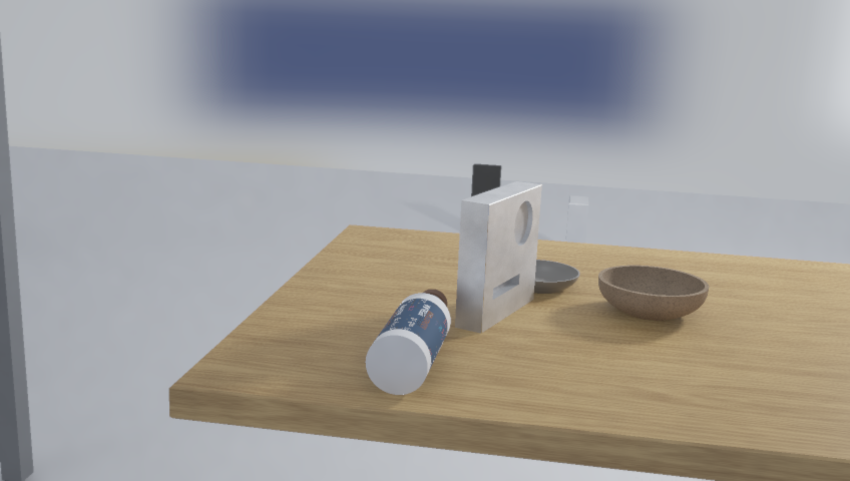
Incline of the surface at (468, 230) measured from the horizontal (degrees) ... 90
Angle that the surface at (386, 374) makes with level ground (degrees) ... 90
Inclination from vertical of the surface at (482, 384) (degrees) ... 90
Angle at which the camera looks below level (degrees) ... 14
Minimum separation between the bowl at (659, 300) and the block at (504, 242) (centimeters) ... 7.0
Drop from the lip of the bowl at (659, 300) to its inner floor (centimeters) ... 3.3
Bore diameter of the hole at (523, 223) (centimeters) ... 4.8
